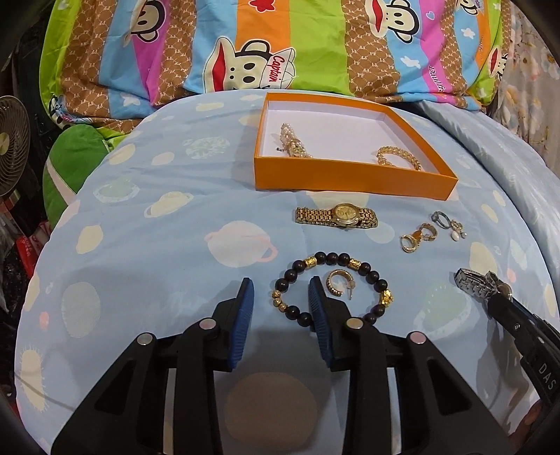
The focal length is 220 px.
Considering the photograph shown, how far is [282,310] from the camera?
115 millimetres

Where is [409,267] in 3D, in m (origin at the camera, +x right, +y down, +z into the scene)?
(0.094, 0.029, 0.134)

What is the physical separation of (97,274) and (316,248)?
0.17 meters

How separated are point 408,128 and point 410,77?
36.0cm

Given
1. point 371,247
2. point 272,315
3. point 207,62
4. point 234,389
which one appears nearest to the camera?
point 234,389

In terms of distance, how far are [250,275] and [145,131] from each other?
0.30 m

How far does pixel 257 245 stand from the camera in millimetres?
144

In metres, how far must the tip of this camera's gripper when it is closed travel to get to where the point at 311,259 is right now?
0.03

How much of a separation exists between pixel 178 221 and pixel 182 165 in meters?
0.08

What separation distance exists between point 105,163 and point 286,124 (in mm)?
253

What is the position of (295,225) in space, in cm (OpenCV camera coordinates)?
(1.1, -0.1, 15.6)

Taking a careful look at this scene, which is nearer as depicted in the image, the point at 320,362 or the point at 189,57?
the point at 320,362

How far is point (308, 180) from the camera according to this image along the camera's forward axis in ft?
0.56

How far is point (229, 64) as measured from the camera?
37.3 cm

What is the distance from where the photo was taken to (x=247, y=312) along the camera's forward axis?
98 millimetres

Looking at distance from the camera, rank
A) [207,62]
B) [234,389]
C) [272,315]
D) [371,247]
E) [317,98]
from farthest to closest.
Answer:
[207,62] → [317,98] → [371,247] → [272,315] → [234,389]

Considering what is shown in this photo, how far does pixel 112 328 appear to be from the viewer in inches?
3.80

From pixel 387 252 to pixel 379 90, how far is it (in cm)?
48.1

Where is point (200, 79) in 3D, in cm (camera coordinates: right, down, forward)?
(-18.6, -34.6, 39.4)

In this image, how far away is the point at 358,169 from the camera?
16.2 centimetres

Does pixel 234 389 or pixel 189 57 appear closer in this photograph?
pixel 234 389

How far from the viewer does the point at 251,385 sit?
0.09m

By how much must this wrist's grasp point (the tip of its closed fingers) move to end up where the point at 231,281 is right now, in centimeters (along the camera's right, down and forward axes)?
(-2.9, -0.1, -0.4)

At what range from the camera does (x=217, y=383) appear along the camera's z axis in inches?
3.44

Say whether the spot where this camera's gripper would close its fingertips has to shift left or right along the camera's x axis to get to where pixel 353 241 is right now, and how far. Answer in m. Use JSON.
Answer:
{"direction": "right", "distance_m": 0.053}

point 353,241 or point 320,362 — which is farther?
point 353,241

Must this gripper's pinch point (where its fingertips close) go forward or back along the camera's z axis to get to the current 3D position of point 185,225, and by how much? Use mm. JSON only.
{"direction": "forward", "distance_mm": 23}
